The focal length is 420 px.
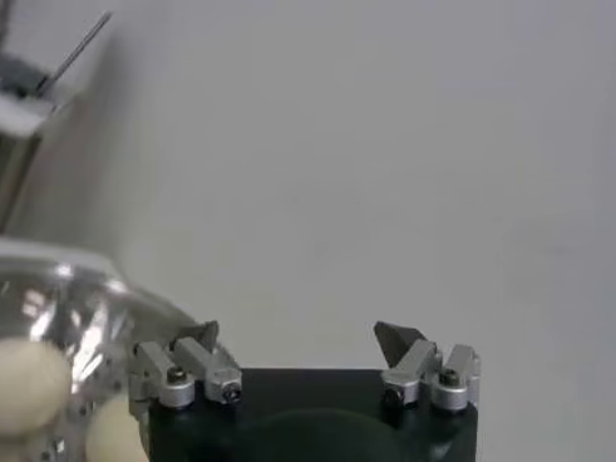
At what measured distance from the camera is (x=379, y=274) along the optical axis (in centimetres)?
48.9

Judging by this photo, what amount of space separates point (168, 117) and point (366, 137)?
1.715ft

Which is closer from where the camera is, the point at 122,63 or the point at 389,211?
the point at 389,211

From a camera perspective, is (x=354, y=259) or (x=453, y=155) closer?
(x=453, y=155)

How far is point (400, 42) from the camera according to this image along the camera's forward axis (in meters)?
0.53

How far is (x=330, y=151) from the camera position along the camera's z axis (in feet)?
1.87

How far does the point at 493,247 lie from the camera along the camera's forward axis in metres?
0.41

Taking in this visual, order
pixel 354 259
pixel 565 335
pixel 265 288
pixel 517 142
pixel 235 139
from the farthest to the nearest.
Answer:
pixel 235 139, pixel 265 288, pixel 354 259, pixel 517 142, pixel 565 335

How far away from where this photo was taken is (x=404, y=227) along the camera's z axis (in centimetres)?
47.9

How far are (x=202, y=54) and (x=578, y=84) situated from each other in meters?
0.68

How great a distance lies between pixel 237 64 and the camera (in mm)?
751

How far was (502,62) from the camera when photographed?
17.21 inches

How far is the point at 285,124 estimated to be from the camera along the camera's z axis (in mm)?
638

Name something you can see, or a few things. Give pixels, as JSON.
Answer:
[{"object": "baozi", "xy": [10, 382]}]

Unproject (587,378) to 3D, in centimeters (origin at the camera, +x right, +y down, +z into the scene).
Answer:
(22.5, 11.9, 34.9)

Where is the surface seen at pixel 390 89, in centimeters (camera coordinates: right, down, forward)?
(10.1, -17.4, 52.3)

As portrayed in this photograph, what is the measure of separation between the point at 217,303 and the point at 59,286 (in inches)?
12.40

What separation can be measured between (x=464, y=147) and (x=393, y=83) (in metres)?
0.13
